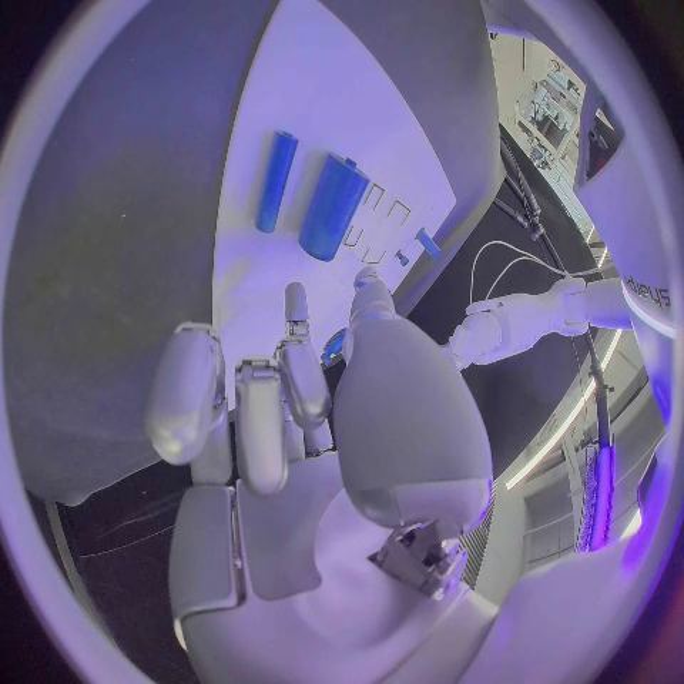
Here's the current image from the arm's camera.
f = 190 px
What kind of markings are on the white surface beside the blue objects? There are small dark rectangular outlines on it.
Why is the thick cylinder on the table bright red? It isn't red; it's blue.
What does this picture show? A fisheye view past a pale robotic hand shows blue cylindrical objects on a white surface, with another robot arm and a workspace in the background.
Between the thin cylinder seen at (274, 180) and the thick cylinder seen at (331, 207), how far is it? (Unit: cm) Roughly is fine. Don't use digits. four centimetres
